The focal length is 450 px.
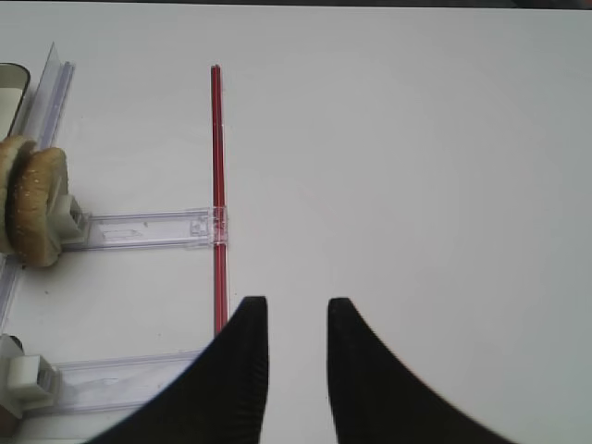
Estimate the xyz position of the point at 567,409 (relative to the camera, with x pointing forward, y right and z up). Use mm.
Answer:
(336, 199, -149)

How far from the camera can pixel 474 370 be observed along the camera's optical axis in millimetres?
82

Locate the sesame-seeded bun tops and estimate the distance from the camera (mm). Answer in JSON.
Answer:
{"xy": [34, 203], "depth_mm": 312}

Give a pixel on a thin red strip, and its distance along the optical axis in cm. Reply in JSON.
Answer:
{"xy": [219, 195], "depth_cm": 42.5}

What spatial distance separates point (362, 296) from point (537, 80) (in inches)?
15.85

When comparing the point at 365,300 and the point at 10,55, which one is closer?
the point at 365,300

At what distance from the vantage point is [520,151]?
1.644ft

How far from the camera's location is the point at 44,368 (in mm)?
289

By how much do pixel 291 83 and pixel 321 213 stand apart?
19.0 cm

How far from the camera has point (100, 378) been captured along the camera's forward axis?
0.259 ft

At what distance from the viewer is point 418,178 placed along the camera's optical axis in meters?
0.46

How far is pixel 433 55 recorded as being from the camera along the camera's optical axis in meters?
0.59

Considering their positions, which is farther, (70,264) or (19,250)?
(70,264)

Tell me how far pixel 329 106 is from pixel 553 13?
1.403 ft

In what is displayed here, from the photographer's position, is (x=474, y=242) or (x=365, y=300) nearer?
(x=365, y=300)

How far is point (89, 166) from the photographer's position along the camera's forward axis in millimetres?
431

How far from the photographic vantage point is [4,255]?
1.205 feet

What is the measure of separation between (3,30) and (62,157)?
12.22 inches

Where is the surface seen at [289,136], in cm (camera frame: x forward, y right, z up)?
(48.1, -0.9, 7.6)
